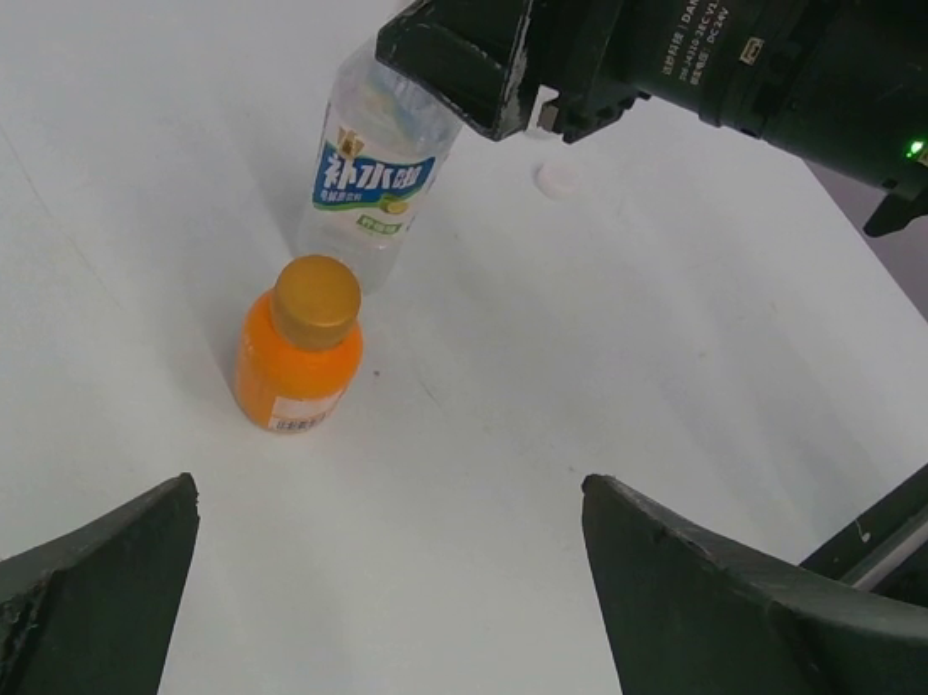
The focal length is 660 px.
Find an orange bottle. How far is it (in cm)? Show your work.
Position in the image: (301, 341)
Edges: (241, 334), (361, 354)
Span in the image = sqrt((361 - 241)^2 + (354 - 334)^2) = 122 px
Actual span: about 6.2 cm
Distance from the camera = focal length * actual span / span in the image = 660 * 6.2 / 122 = 33.5 cm
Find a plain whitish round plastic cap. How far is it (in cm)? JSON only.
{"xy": [552, 176], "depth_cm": 54.1}
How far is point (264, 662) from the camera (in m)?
0.349
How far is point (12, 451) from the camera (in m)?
0.352
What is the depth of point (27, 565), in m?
0.094
